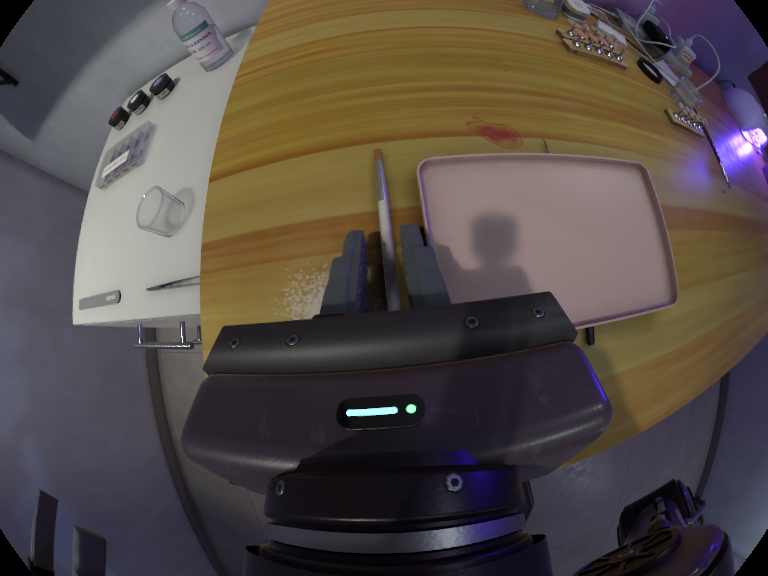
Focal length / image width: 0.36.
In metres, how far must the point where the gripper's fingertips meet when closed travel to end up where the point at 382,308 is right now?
0.045

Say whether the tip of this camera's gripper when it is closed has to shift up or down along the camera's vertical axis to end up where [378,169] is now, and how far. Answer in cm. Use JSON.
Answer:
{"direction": "up", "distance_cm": 5.8}

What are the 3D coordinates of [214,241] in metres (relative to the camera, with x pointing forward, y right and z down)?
(0.197, -0.142, -0.039)

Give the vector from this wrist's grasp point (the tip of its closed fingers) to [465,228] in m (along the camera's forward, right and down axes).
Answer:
(0.014, 0.055, -0.012)

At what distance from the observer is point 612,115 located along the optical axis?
0.184 metres

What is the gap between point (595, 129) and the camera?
7.22 inches

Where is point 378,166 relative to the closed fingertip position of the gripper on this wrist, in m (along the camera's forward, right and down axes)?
(0.024, -0.004, -0.061)

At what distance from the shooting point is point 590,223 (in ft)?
0.532

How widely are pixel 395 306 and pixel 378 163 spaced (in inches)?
4.11

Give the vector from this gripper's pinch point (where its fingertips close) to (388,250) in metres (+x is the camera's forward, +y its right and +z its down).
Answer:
(0.014, 0.003, 0.003)

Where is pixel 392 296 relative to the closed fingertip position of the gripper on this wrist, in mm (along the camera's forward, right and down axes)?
(11, 6, 33)

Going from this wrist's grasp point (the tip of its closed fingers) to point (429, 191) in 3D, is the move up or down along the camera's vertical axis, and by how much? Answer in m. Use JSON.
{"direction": "up", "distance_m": 0.040}

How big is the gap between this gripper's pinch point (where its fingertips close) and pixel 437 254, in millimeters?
39

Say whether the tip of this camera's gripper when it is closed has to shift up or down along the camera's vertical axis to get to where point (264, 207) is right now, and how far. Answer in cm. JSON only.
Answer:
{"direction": "up", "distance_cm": 3.6}

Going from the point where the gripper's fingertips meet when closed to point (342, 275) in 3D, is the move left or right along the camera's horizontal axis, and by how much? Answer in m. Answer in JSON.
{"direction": "left", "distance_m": 0.018}

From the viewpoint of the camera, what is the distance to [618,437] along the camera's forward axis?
14.9 centimetres

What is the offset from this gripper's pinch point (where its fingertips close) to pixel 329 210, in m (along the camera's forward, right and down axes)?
(0.029, -0.039, -0.029)

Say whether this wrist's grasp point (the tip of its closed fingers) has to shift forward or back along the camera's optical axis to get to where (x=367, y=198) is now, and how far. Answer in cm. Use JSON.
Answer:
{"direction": "forward", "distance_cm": 2.8}
